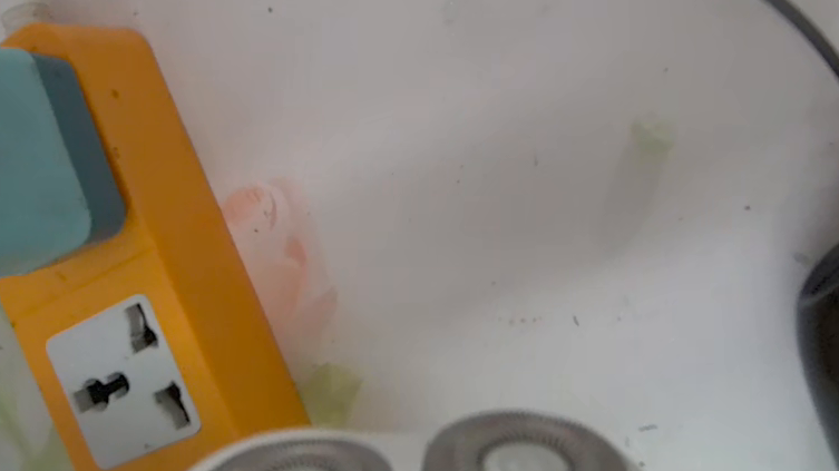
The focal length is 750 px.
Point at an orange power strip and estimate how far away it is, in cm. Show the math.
Location: (157, 365)
Opposite edges: (10, 317), (225, 226)
Apparent span = √((225 − 10)² + (317 − 226)²) = 233 px
Actual span ≈ 5.8 cm
Depth = focal length × actual span / apparent span = 750 × 5.8 / 233 = 18.7 cm
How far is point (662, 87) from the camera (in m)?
0.167
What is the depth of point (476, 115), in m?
0.180
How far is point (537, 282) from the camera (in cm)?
18.2
